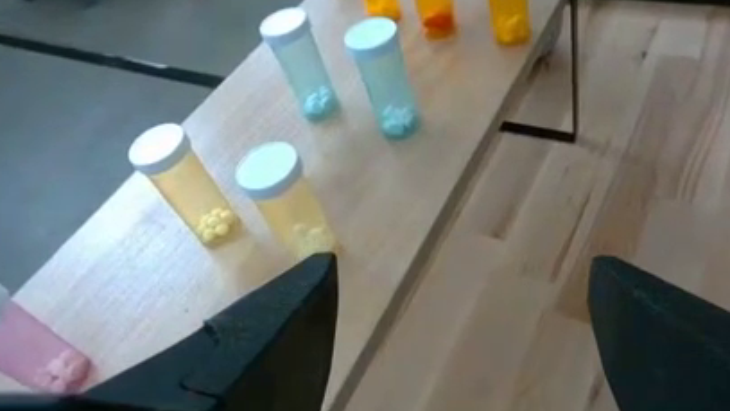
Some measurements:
Input: How much farther from the viewer is the spot at [689, 85] than the spot at [300, 410], in inches? Roughly is fine. Tell me briefly.
Output: Around 15 inches deeper.
Input: For this image, is the camera closer to the spot at [248, 318] or not, when compared with the spot at [608, 176]? (yes/no)
Output: Yes.
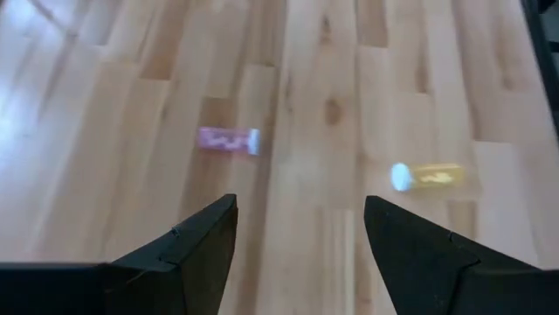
Input: How much farther from the viewer is the spot at [284, 135] than the spot at [399, 244], in inches? Roughly is fine. Tell me briefly.
Output: Around 9 inches deeper.
Input: For this image, is the camera closer to the spot at [363, 276] or not, when compared with the spot at [399, 129]? (yes/no)
Output: Yes.
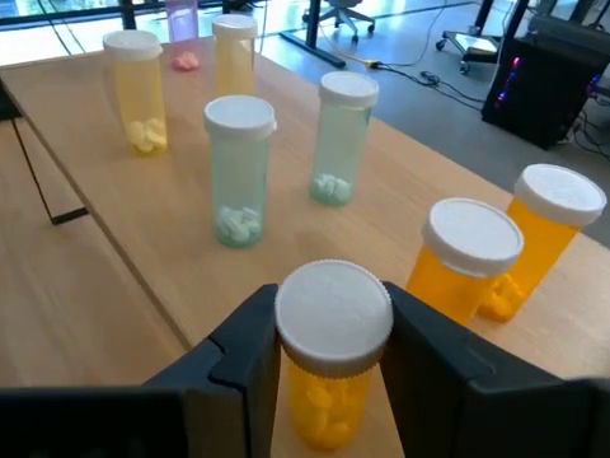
Input: For this image, is the camera closer to the spot at [195, 304] or not, when compared with the spot at [496, 138]? (yes/no)
Output: Yes.
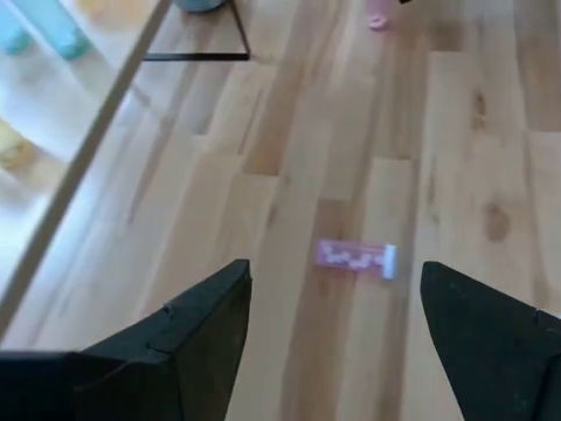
Input: For this image, is the camera closer to the spot at [129, 101] or not, when compared with the spot at [306, 216]? (yes/no)
Output: No.
